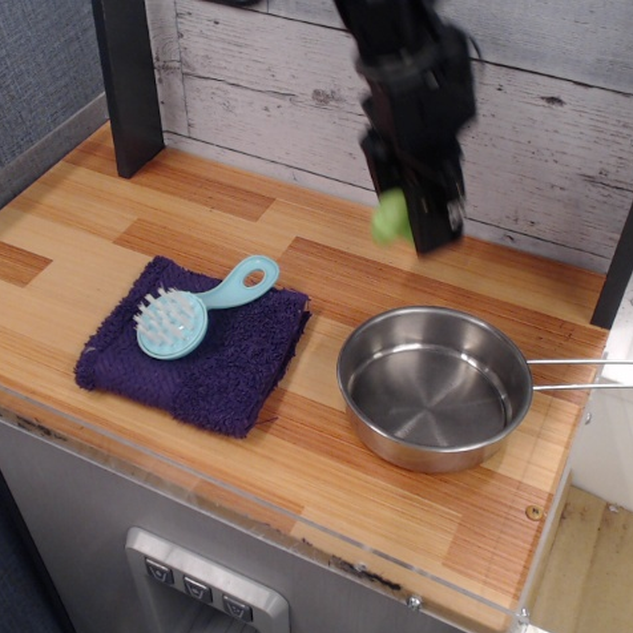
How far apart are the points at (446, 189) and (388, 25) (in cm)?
8.3
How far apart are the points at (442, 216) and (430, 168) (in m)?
0.045
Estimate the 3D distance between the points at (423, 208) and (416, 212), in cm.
0.5
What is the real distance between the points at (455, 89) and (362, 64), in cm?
5.1
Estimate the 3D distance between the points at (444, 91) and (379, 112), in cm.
3.6
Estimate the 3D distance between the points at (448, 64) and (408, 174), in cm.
6.5
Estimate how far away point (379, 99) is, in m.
0.417
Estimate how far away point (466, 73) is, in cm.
40.9
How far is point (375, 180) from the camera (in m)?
0.477
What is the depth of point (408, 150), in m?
0.416
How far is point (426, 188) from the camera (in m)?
0.415
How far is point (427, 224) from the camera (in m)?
0.429
